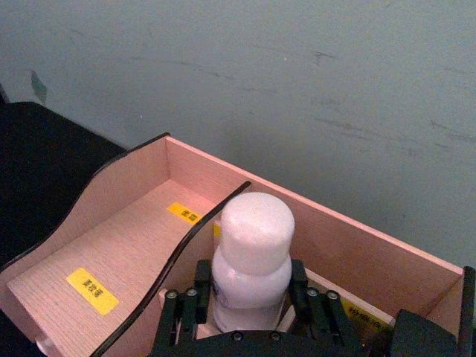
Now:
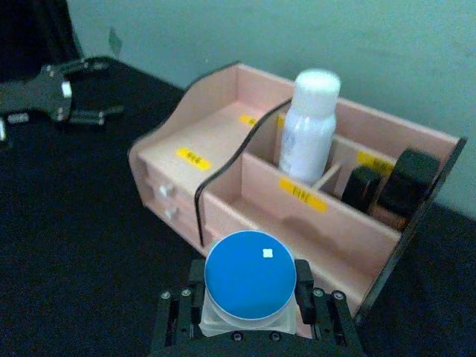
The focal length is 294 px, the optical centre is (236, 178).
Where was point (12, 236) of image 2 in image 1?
out of view
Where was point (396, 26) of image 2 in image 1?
[362, 96]
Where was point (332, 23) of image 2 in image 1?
[284, 86]
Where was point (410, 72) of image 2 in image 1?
[382, 151]
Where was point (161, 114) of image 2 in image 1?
[84, 183]
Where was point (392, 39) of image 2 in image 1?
[358, 111]
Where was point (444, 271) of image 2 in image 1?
out of view
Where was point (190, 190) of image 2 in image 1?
out of view
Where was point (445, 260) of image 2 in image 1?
out of view
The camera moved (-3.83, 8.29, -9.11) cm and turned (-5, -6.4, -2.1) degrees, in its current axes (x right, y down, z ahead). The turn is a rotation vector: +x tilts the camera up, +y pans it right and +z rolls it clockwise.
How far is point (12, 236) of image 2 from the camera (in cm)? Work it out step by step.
Match in image 1: out of view, so can't triangulate
Depth by eye ~ 35.1 cm
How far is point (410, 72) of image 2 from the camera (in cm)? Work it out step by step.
Match in image 1: (382, 151)
Lens distortion: small
With the camera's turn undone = (382, 151) rotated by (5, 6.4, 2.1) degrees = (429, 129)
Parallax in y = 129 - 72 = 57 px
Pixels from centre = 129 - 178 = -49 px
Depth = (focal length * move down - pixels from centre * move ahead) / parallax = (294 * 8.29 - (-49) * (-9.11)) / 57 = (2437.26 - 446.39) / 57 = 1990.87 / 57 = 34.9 cm
